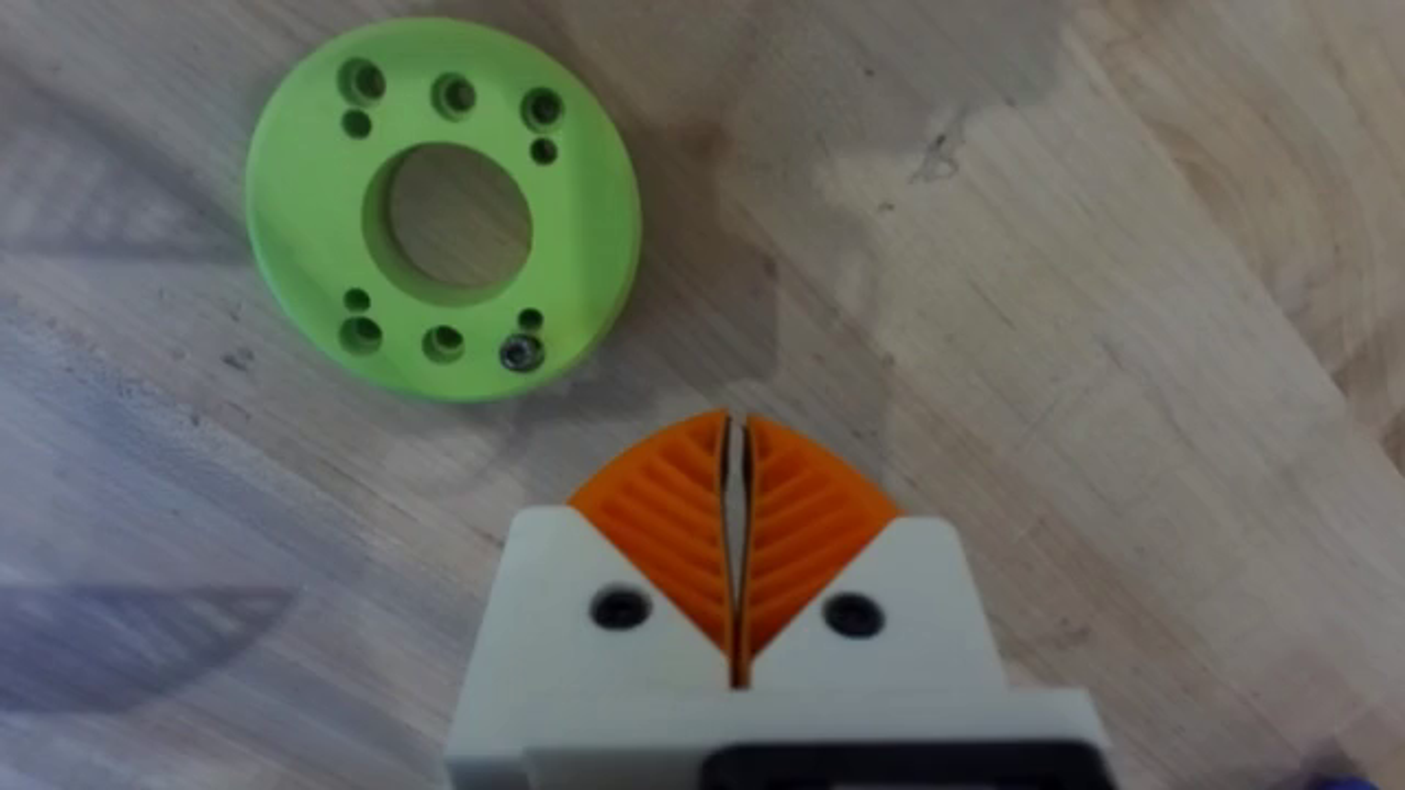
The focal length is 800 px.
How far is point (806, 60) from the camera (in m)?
0.20
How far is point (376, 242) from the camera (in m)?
0.19
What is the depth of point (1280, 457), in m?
0.27
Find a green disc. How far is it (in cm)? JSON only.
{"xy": [418, 84], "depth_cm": 17.1}
